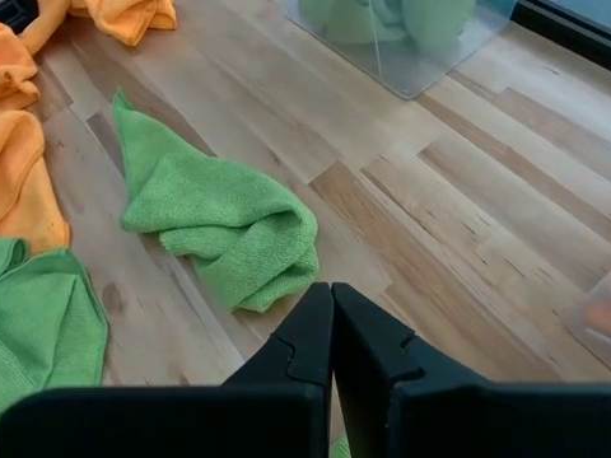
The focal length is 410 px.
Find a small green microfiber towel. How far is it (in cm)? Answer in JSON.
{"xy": [227, 216], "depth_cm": 33.7}
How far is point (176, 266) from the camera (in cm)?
36.5
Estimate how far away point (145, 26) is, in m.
0.51
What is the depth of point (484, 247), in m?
0.32
